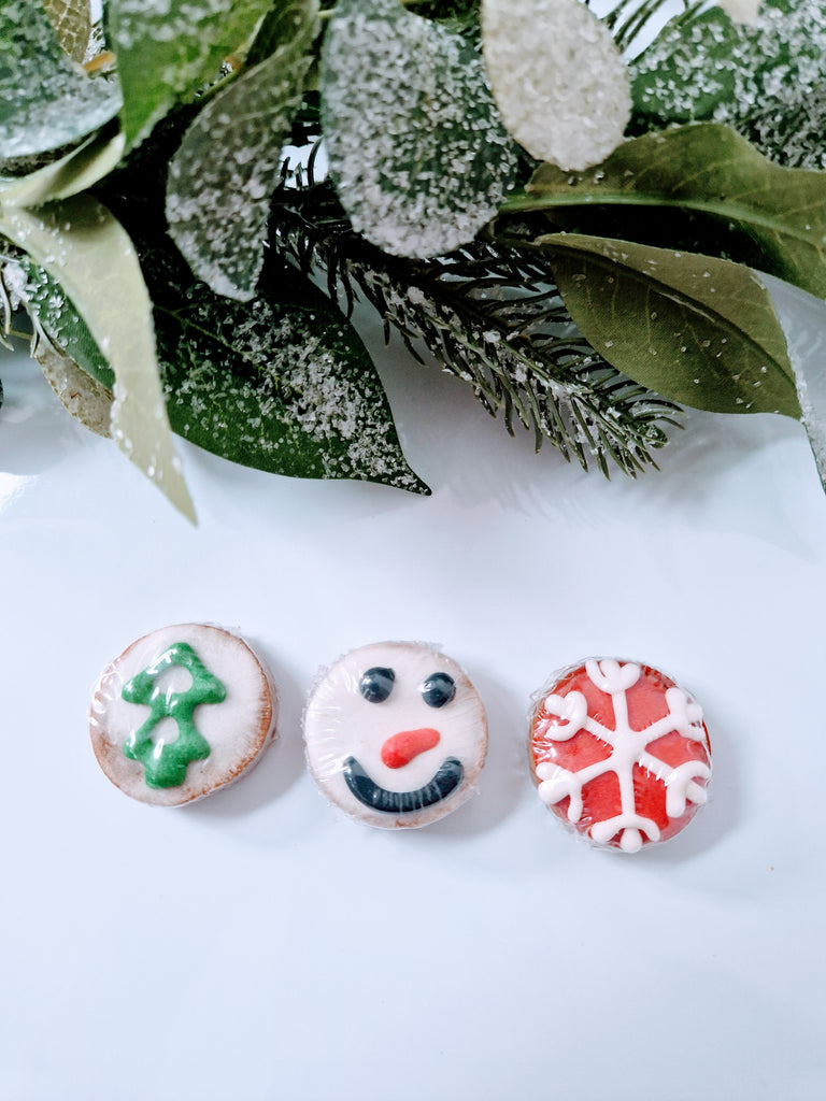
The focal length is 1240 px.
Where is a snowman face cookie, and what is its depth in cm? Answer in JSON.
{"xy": [397, 734], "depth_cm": 26.9}
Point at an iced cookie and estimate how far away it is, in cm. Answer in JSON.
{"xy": [620, 752], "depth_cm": 27.0}
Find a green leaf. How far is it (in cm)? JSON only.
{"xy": [679, 324], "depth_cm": 23.9}
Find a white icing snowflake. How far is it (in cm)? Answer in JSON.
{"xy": [623, 753], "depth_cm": 27.0}
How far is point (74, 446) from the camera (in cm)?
28.9
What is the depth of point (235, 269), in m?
0.203
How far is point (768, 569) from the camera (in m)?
0.284
